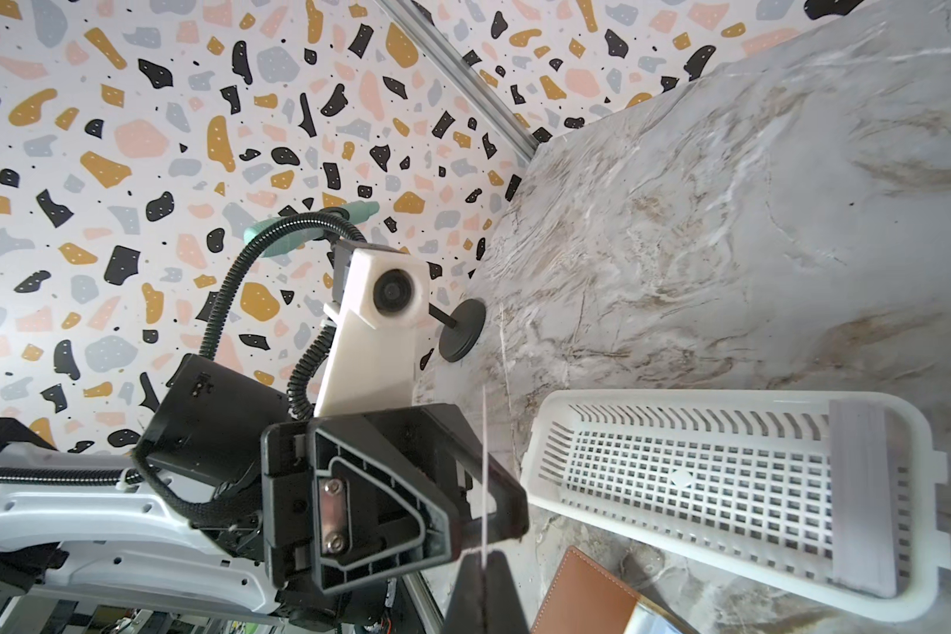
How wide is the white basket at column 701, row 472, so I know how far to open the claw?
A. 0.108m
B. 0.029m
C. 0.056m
A
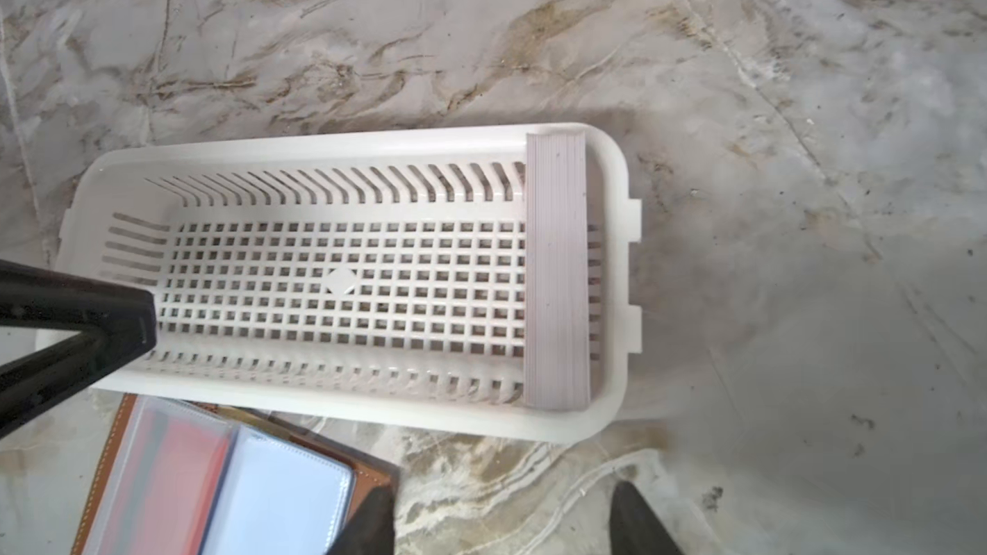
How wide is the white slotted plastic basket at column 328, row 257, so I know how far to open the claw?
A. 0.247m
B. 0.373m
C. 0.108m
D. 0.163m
C
